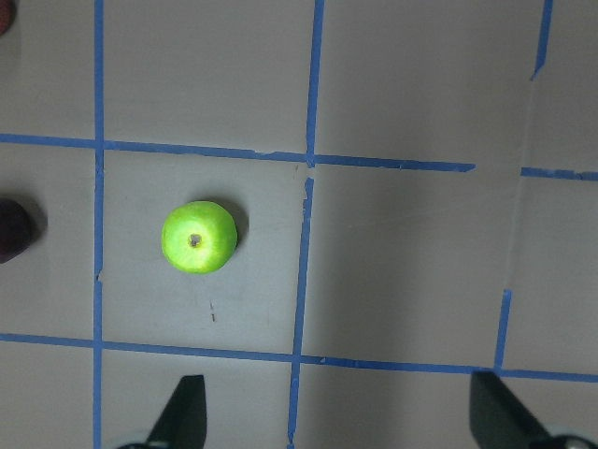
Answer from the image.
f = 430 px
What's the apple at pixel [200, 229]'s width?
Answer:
7.5 cm.
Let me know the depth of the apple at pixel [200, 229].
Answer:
43.1 cm.
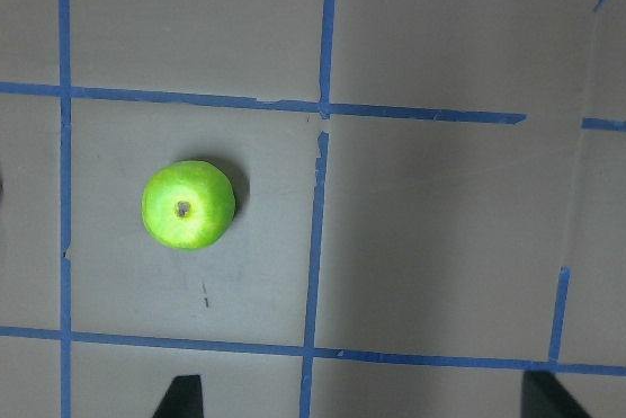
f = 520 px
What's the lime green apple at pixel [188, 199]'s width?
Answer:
7.6 cm.
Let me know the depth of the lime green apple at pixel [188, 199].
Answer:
42.4 cm.
